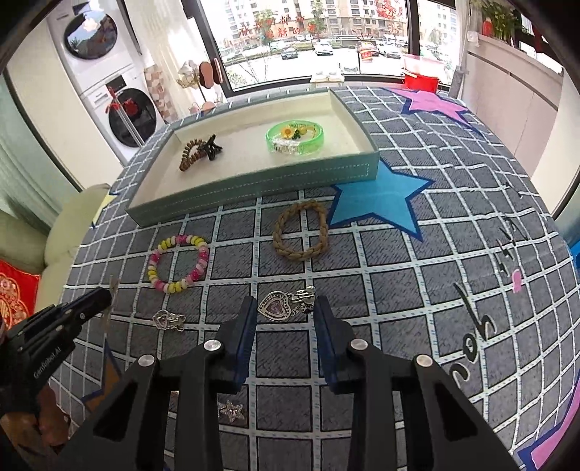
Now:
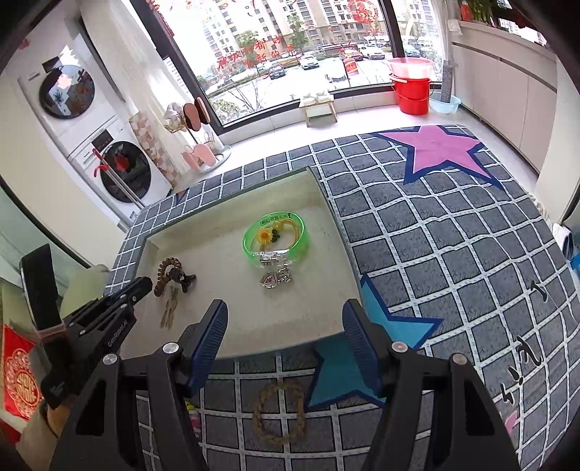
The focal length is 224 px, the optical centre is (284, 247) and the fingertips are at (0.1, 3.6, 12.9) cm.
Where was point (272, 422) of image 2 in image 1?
[293, 240]
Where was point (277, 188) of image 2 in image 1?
[301, 100]
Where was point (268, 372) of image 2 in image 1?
[291, 200]
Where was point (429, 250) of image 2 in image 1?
[420, 145]
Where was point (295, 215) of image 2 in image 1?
[315, 122]
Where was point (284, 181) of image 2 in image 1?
[309, 96]
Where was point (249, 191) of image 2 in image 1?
[277, 99]
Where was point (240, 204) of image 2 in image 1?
[266, 109]
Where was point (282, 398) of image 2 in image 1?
[304, 218]
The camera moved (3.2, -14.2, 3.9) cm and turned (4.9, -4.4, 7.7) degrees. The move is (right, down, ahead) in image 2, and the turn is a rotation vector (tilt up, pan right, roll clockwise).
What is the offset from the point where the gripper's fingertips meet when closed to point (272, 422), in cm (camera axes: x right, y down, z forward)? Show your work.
Same point in image 1: (293, 240)
Lens distortion: too large to triangulate
Depth ≈ 14.8 cm
Right of the camera ≈ -1.0 cm
Down from the camera ≈ 15.0 cm
From the fingertips = (right, down, depth) − fingertips = (-1.0, 15.0, 14.8) − (0.1, 3.6, 12.9) = (-1.1, 11.4, 1.9) cm
Between the fingers? no
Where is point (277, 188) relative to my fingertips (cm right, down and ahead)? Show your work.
Same point in image 1: (301, 100)
Lens distortion: too large to triangulate
Depth ≈ 28.8 cm
Right of the camera = (x − centre x) × depth / focal length = (277 − 284) × 28.8 / 224 = -0.9 cm
Down from the camera = (y − centre y) × depth / focal length = (188 − 247) × 28.8 / 224 = -7.6 cm
From the fingertips = (right, down, depth) − fingertips = (-0.9, -7.6, 28.8) − (0.1, 3.6, 12.9) = (-1.0, -11.2, 15.9) cm
Between the fingers? no
